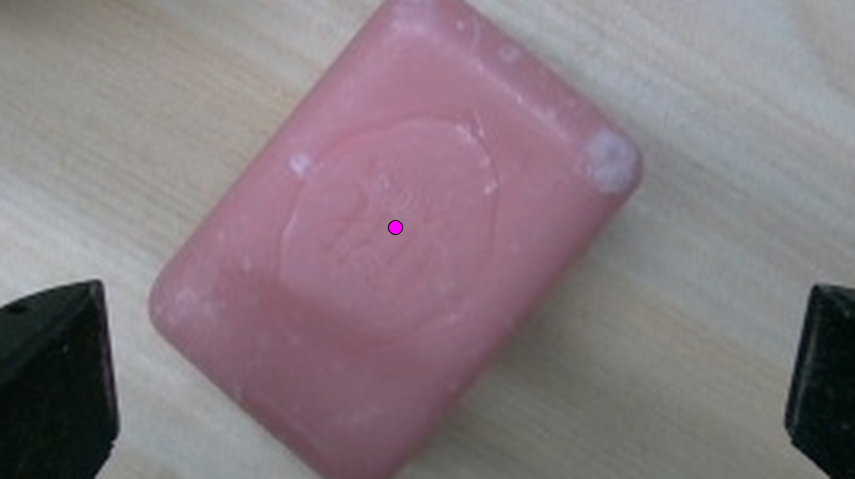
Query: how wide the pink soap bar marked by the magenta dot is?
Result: Somewhere near 0.050 m.
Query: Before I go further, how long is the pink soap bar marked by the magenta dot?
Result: About 0.074 m.
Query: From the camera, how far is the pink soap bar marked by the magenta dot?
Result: 0.110 m, roughly.
